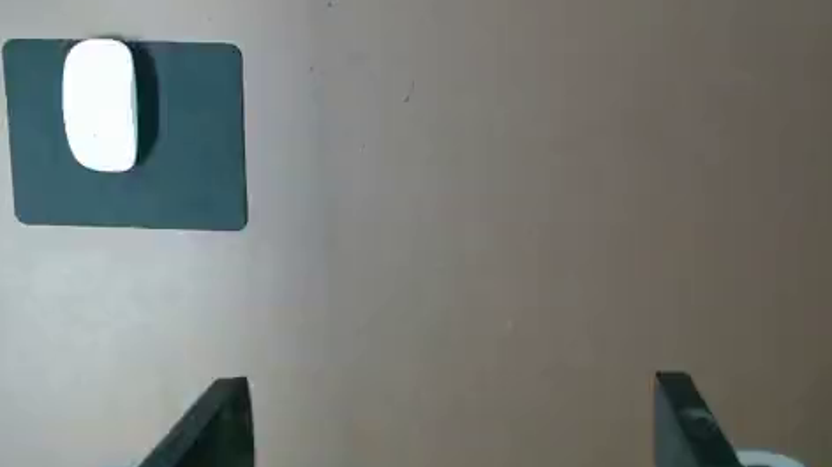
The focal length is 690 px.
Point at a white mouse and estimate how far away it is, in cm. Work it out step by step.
Pixel: (99, 80)
Edges: (99, 39), (99, 171)
Apparent size = 171 − 39 = 132 px
Actual size ≈ 11.3 cm
Distance = focal length × actual size / apparent size = 690 × 11.3 / 132 = 59.1 cm
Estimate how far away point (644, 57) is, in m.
0.57
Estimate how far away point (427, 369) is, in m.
0.61
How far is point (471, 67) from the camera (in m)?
0.57
